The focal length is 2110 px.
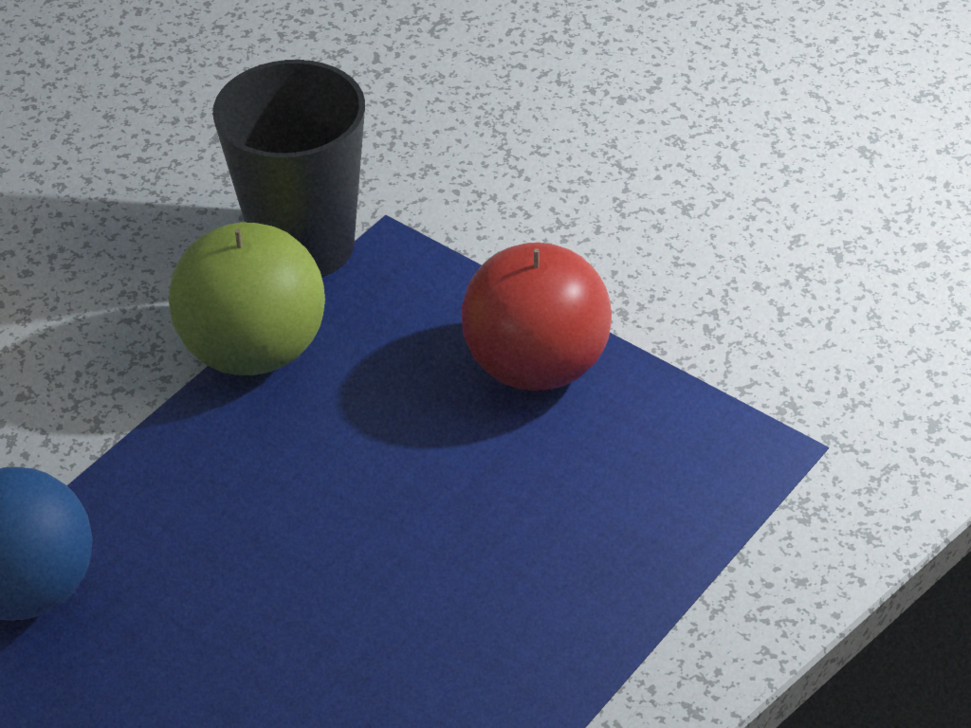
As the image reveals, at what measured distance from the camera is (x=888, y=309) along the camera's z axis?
41.62 inches

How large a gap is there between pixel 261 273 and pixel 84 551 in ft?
0.525

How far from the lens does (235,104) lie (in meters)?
1.047

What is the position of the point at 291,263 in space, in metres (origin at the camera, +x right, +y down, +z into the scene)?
(-0.092, -0.048, 0.996)

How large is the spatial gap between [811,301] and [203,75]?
375mm

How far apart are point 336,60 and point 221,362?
0.269m

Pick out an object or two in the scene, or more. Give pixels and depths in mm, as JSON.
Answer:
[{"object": "cup", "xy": [299, 180], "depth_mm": 1016}]

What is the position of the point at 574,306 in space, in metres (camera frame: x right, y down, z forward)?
(0.041, -0.027, 0.979)

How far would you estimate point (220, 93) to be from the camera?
3.398ft

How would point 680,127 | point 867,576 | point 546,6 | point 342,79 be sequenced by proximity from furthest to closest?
point 546,6 > point 680,127 > point 342,79 > point 867,576

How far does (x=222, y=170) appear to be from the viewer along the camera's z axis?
1.139m

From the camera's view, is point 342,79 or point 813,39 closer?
point 342,79

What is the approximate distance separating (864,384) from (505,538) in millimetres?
199

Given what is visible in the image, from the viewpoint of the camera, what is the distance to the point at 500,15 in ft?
4.031

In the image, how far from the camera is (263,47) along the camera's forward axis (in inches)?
47.70

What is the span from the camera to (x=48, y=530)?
2.930 ft

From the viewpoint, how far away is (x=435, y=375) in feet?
3.377

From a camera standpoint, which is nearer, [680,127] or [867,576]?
[867,576]
